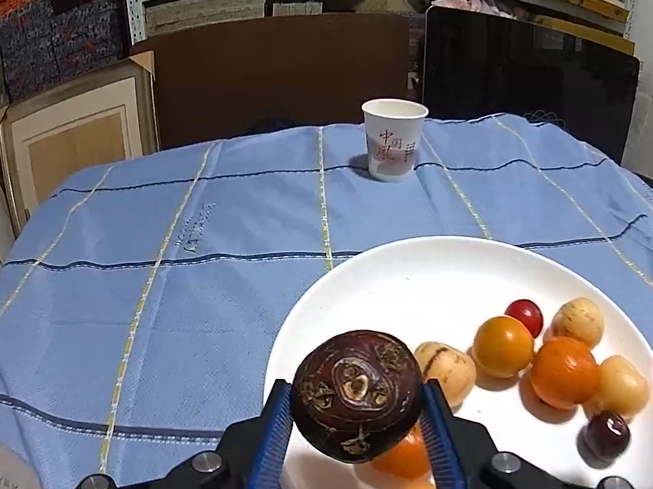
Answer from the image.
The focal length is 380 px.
What's the distance to the paper cup from the camera position (mm)? Tell me briefly. Answer: Close to 370 mm.
To grasp the paper cup, what opening width is needed (mm)? Tell me briefly. Answer: That'd be about 57 mm.
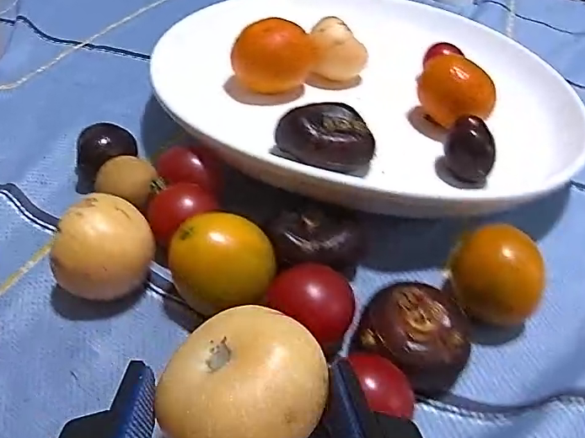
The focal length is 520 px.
What's the distance to the orange near (274, 56) from the camera position (mm)? Tell me briefly. Answer: Close to 273 mm.
To grasp the orange near (274, 56), what opening width is needed (mm)? Tell me briefly. Answer: That'd be about 44 mm.
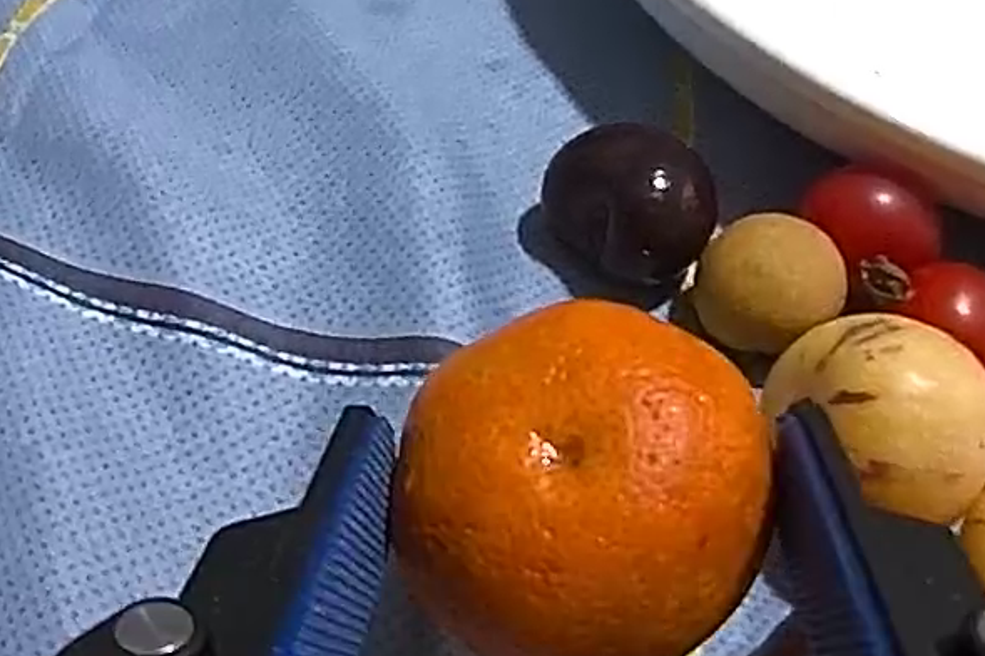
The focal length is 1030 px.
What's the distance to the pale yellow fruit near (915, 410) from the camera position (mm)? Tell me briefly. Answer: Close to 148 mm.
To grasp the dark purple fruit near (627, 199), what opening width is needed (mm)? Tell me briefly. Answer: That'd be about 33 mm.
